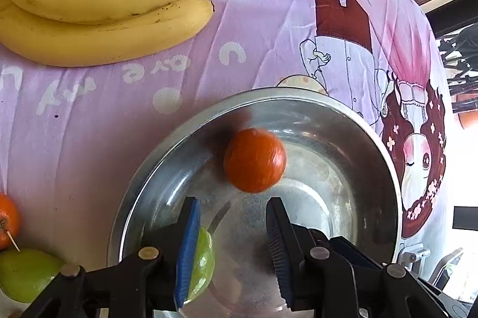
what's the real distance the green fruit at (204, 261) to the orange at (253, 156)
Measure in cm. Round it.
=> 7 cm
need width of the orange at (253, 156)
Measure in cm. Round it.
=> 4 cm
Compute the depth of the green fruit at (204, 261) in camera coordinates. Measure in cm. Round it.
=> 14 cm
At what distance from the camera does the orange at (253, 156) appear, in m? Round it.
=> 0.15 m
